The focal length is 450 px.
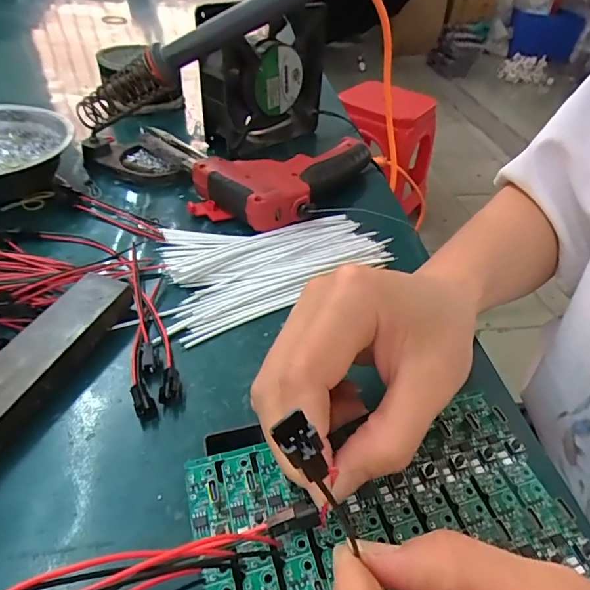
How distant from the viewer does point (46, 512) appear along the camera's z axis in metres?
0.194

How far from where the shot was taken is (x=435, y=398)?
6.49 inches

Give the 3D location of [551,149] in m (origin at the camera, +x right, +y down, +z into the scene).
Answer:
(0.169, -0.096, 0.291)

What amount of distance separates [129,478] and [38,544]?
0.126ft

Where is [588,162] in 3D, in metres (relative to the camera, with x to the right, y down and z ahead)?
(0.185, -0.084, 0.279)

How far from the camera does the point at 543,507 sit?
178 millimetres

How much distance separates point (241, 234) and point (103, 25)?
694 millimetres

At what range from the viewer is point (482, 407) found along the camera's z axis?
212 millimetres

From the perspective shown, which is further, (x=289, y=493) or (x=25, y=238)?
(x=25, y=238)

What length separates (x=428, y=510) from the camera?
177 millimetres

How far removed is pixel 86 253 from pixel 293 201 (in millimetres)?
148

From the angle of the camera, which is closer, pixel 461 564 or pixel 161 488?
pixel 461 564

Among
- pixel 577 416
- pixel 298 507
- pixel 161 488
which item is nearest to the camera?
pixel 298 507

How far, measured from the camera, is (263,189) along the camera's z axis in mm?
327

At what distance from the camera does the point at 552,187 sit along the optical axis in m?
0.295

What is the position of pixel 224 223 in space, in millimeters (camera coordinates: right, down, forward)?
(-53, -55, 347)

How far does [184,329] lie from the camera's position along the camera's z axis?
0.877 ft

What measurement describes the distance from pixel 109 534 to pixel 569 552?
177 millimetres

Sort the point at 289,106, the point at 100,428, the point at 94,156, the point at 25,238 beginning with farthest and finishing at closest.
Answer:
the point at 289,106 → the point at 94,156 → the point at 25,238 → the point at 100,428

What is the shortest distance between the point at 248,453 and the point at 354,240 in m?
0.186

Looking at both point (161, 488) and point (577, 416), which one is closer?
point (161, 488)

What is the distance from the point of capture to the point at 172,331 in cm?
26.5

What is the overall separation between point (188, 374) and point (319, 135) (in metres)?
0.341
